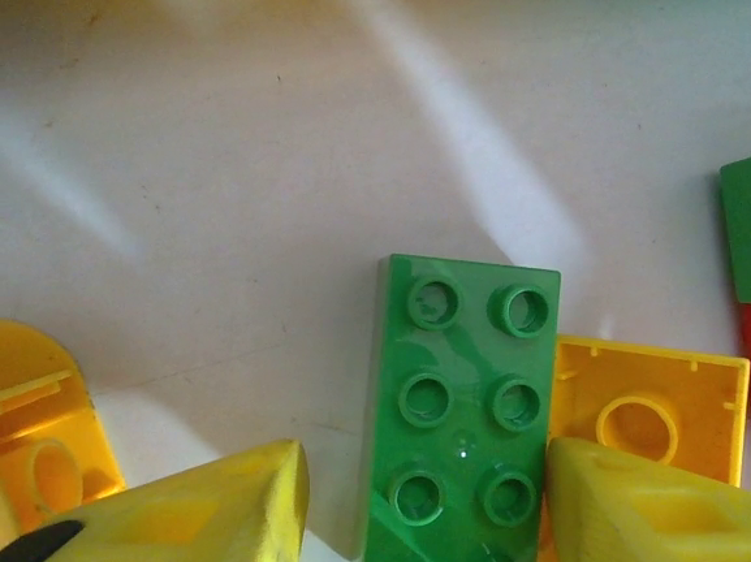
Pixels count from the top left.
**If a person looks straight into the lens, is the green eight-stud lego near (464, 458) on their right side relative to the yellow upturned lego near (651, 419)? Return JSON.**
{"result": "yes"}

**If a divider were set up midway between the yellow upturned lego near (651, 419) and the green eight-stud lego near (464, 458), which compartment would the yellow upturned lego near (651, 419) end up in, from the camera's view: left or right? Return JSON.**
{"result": "right"}

